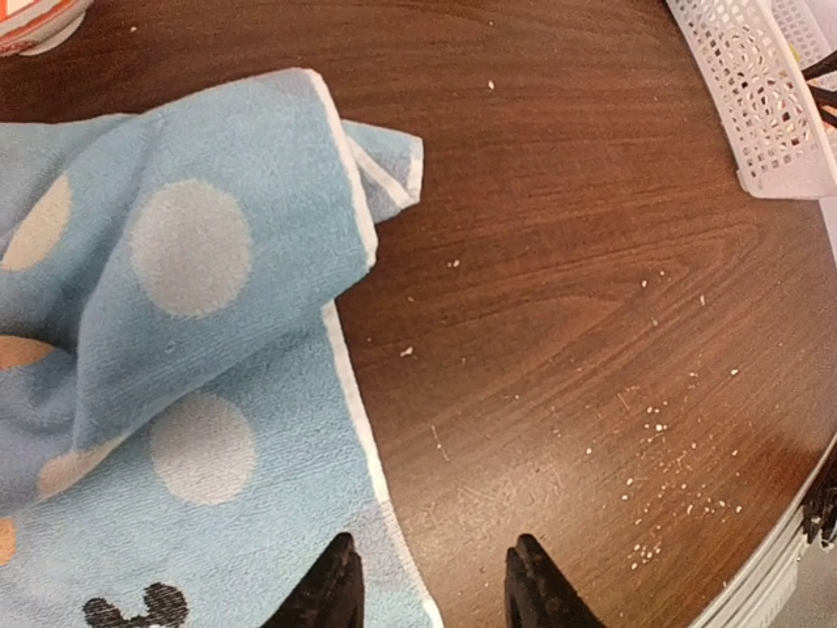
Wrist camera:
Q: How far left or right should I steer the arm to line up with the towel at <187, 445>?
A) 98 millimeters right
B) 98 millimeters left
A: B
Q: Distance the end effector must still advance to come level with the towel at <187, 445>?
A) 94 millimeters
B) 34 millimeters
C) 20 millimeters
D) 57 millimeters
A: D
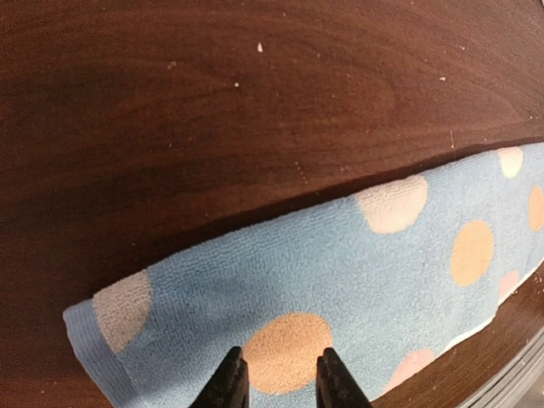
Q: How far left or right should I steer the arm to line up with the light blue towel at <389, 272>?
A) 55 millimeters right
B) 55 millimeters left
A: A
Q: Distance the end effector must still advance to come level with the light blue towel?
A) 50 millimeters
B) 120 millimeters
C) 32 millimeters
D) 77 millimeters
A: A
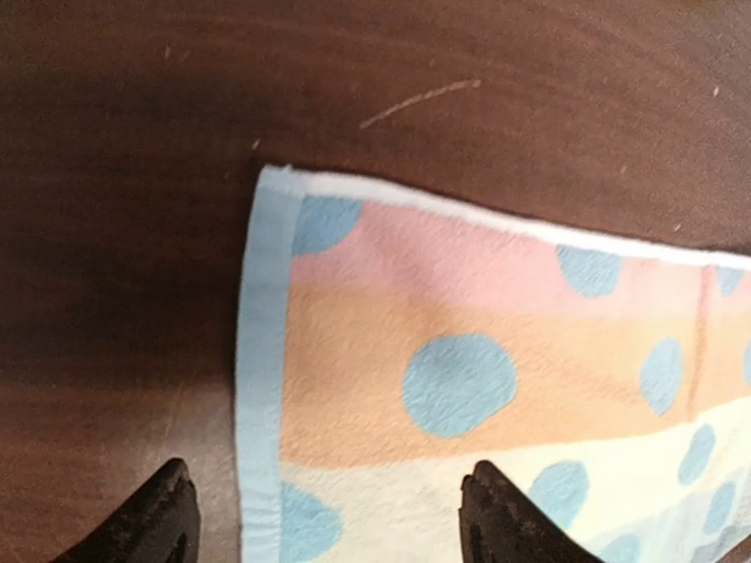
Q: How far left or right should I steer the arm to line up with the towel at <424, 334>?
A) 34 millimeters right
B) 34 millimeters left
A: A
Q: Distance the end effector must still advance to come level with the towel?
A) 114 millimeters
B) 30 millimeters
C) 73 millimeters
D) 46 millimeters
A: C
